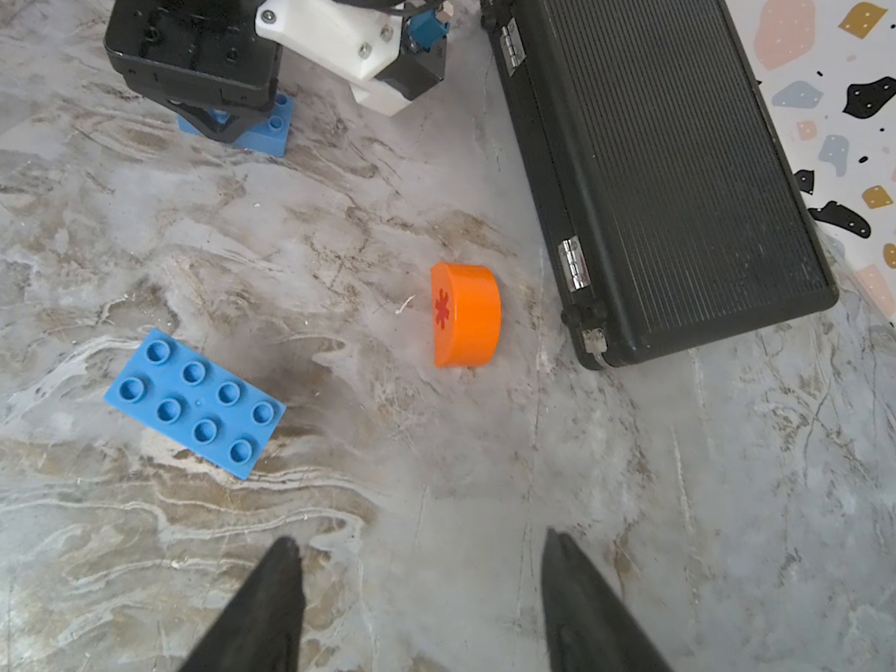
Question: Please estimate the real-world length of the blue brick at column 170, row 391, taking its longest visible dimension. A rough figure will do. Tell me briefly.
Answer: Around 6 cm, longest side.

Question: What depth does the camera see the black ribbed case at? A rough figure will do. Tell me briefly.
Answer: About 34 cm from the camera.

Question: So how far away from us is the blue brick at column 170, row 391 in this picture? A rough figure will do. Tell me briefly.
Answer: Maybe 21 cm.

